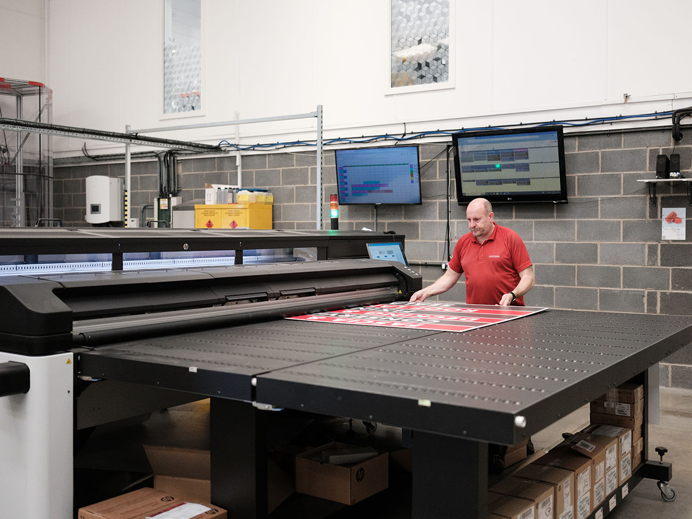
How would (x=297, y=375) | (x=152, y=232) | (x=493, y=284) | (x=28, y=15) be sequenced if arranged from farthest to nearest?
(x=28, y=15) → (x=493, y=284) → (x=152, y=232) → (x=297, y=375)

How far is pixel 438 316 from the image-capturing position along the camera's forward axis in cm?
280

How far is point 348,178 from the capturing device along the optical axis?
6.62 m

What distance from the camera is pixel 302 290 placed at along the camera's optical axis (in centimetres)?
291

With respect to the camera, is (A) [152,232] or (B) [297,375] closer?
(B) [297,375]

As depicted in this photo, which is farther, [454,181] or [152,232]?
[454,181]

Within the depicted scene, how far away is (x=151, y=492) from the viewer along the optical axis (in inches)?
85.9

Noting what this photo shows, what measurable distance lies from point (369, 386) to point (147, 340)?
3.08 feet

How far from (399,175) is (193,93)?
10.2 feet

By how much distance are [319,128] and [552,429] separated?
113 inches

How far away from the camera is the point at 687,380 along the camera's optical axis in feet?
17.3

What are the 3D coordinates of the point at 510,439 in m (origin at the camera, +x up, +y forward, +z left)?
(-0.34, 1.24, -0.31)

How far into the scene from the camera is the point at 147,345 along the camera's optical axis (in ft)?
6.61

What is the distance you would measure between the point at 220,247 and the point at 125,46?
21.5 feet

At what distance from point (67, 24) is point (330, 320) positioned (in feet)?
26.6

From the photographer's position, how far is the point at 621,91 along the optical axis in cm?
539

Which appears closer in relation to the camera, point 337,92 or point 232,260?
point 232,260

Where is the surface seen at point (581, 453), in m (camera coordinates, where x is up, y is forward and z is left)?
(-0.78, 2.63, -0.95)

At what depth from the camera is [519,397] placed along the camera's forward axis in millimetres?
1365

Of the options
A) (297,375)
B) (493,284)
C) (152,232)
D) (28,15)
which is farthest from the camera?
(28,15)

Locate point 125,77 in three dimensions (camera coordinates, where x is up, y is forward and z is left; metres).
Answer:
(2.33, 8.41, 2.82)

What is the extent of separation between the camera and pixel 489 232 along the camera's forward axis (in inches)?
168

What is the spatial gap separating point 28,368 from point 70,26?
8.42 meters
